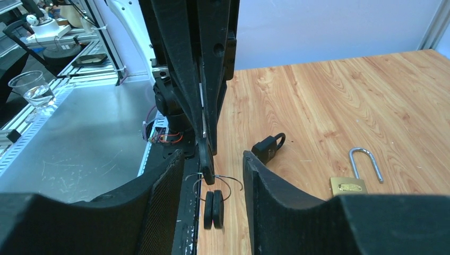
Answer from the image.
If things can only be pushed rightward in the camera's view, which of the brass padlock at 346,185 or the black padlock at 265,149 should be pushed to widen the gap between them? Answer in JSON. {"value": "the brass padlock"}
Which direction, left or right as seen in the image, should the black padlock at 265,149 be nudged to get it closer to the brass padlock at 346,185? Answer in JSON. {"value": "right"}
